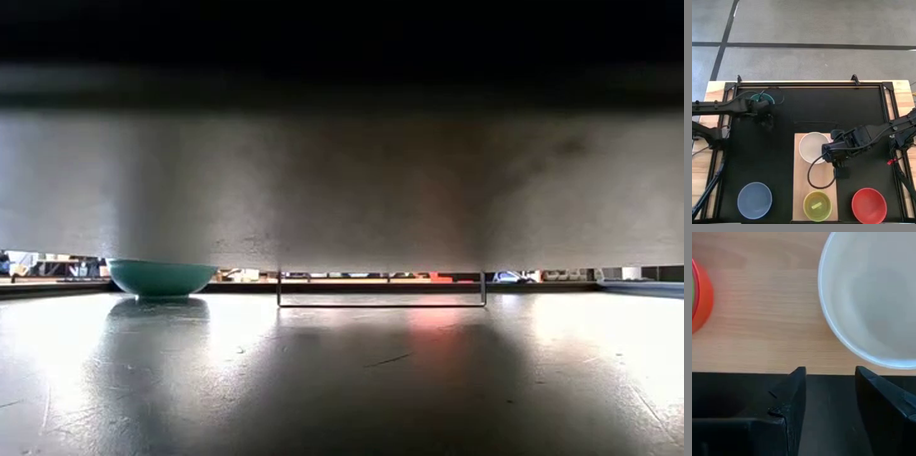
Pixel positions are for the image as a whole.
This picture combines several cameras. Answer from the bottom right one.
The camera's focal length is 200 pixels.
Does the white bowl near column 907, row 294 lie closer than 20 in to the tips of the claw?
Yep

